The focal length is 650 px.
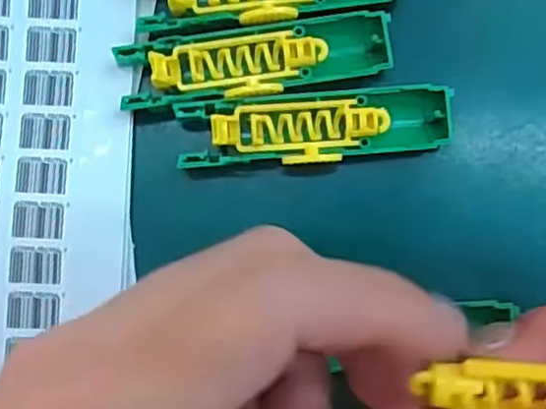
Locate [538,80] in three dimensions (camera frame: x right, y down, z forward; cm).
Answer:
(8.1, -3.8, 19.7)

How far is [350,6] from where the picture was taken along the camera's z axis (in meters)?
0.188

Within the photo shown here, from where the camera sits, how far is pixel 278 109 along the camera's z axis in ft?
0.603

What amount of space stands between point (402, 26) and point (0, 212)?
129mm

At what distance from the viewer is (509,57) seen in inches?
7.74

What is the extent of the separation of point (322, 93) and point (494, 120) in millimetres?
53

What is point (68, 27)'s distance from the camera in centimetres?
19.7

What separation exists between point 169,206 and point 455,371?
0.344 feet

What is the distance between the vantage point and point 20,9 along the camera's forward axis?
0.646ft

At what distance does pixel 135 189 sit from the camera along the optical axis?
7.66 inches

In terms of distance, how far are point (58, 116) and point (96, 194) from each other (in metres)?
0.026

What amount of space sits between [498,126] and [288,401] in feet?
0.346

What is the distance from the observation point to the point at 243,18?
0.187 meters

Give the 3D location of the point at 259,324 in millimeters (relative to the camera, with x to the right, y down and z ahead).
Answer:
(-2, 19, 102)

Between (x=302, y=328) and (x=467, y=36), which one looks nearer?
(x=302, y=328)

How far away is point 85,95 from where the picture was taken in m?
0.194

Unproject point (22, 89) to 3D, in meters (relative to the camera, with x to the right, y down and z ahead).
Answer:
(-0.074, -0.034, 0.196)

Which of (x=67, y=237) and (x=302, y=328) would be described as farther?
(x=67, y=237)

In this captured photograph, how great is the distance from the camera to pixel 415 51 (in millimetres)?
192

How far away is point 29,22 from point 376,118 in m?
0.107
